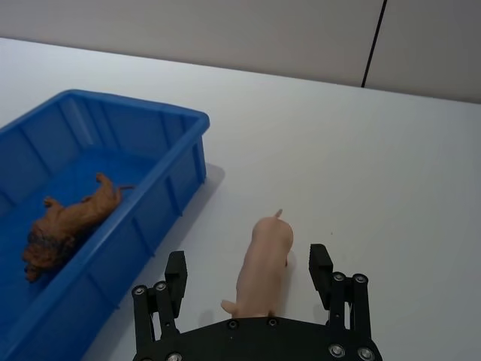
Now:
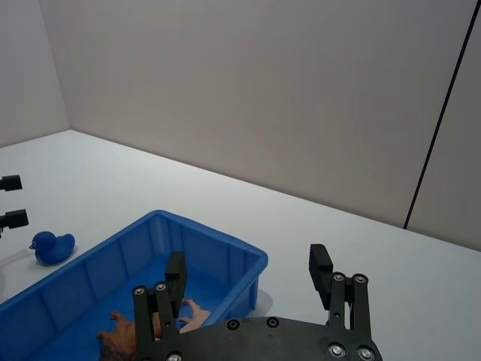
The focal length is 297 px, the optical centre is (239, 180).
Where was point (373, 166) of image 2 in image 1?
[326, 15]
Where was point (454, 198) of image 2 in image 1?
[414, 40]
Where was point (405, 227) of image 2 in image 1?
[363, 85]
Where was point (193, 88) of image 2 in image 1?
out of view
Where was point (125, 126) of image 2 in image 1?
[22, 14]
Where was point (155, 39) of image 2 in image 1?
out of view
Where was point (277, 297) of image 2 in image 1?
[229, 168]
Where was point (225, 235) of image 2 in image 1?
[155, 103]
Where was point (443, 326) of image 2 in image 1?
[401, 167]
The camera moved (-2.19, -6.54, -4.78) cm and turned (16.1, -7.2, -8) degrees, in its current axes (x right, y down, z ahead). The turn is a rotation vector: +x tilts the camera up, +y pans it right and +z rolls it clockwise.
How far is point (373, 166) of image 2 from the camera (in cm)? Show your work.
Match in image 1: (326, 15)
Lens distortion: small
Corrected for the turn = (326, 15) rotated by (-16.1, 7.2, 8) degrees = (373, 121)
Disparity in y = 121 - 166 = -45 px
Pixels from centre = 121 - 180 = -59 px
Depth = (focal length * move down - pixels from centre * move ahead) / disparity = (297 * (-6.54) - (-59) * (-4.78)) / (-45) = (-1942.38 - 282.02) / (-45) = -2224.4 / (-45) = 49.4 cm
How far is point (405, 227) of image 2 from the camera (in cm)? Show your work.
Match in image 1: (363, 85)
Lens distortion: small
Corrected for the turn = (363, 85) rotated by (-16.1, 7.2, 8) degrees = (410, 189)
Disparity in y = 189 - 227 = -38 px
Pixels from centre = 189 - 180 = 9 px
Depth = (focal length * move down - pixels from centre * move ahead) / disparity = (297 * (-6.54) - 9 * (-4.78)) / (-38) = (-1942.38 - (-43.02)) / (-38) = -1899.36 / (-38) = 50.0 cm
